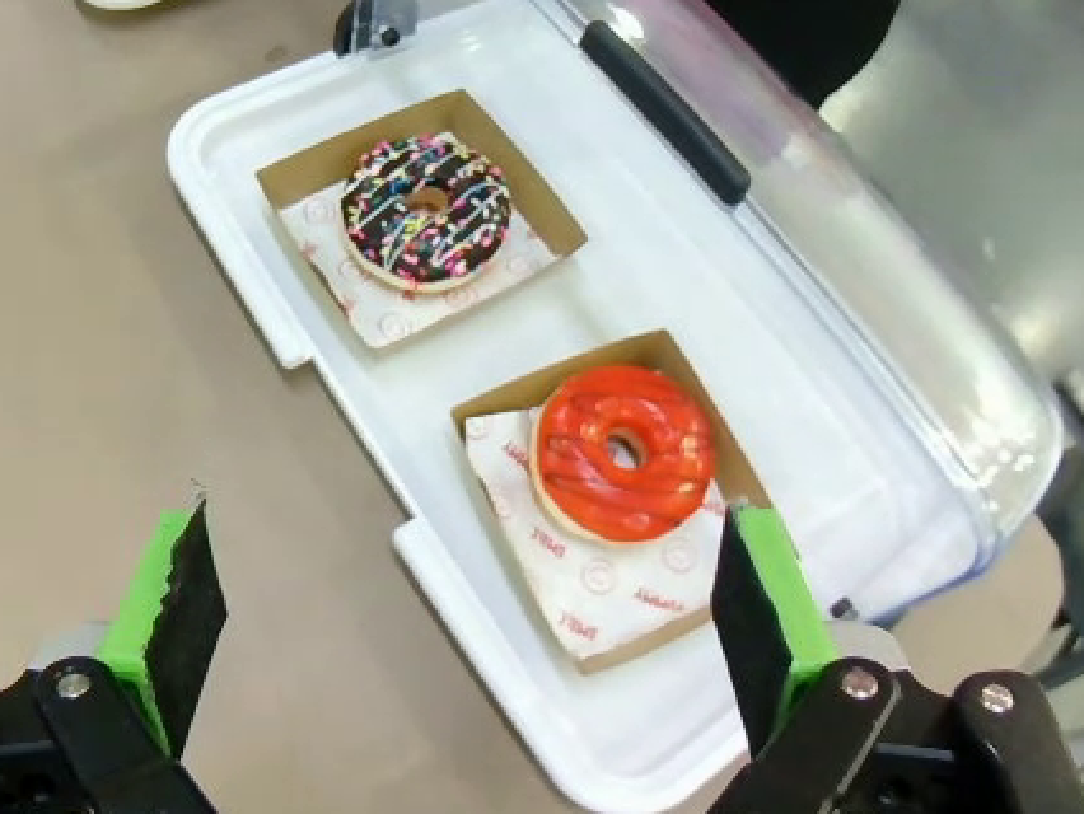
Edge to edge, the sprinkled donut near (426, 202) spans 9.1 cm.
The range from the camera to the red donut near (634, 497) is 42.6 cm.
